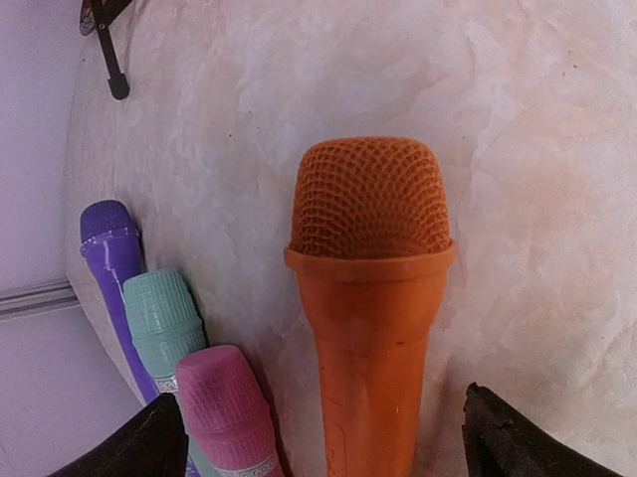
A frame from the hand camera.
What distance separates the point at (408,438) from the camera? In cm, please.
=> 9.8 centimeters
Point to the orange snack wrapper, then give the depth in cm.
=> No orange snack wrapper in view
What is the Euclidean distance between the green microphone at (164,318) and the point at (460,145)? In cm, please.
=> 16.8 centimeters
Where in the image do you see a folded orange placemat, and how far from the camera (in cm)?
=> Not found
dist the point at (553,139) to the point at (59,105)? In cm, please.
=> 54.0 centimeters
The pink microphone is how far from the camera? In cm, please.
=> 15.0 centimeters
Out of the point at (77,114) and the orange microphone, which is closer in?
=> The orange microphone
